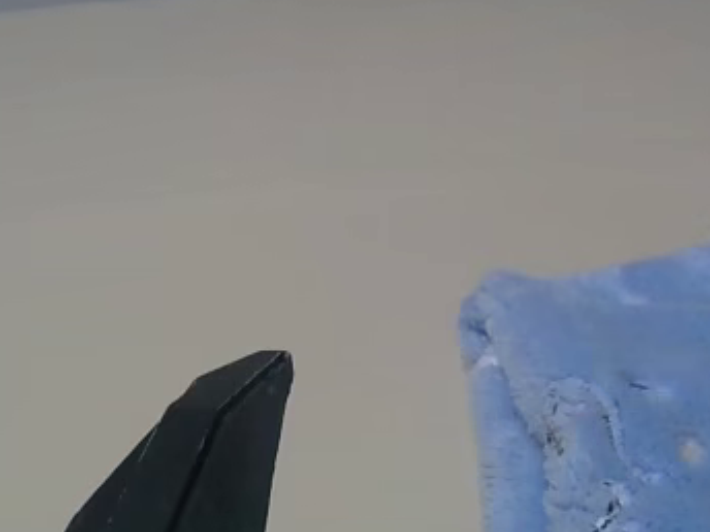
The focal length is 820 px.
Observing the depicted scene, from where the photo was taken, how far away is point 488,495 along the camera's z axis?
0.682ft

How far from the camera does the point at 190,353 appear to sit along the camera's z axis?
289mm

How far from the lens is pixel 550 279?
0.929ft

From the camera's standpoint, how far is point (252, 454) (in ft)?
0.35

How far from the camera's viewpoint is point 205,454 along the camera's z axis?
0.09 meters

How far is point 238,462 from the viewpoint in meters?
0.10

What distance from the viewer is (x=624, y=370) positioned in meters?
0.23

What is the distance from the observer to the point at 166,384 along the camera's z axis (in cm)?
27.7
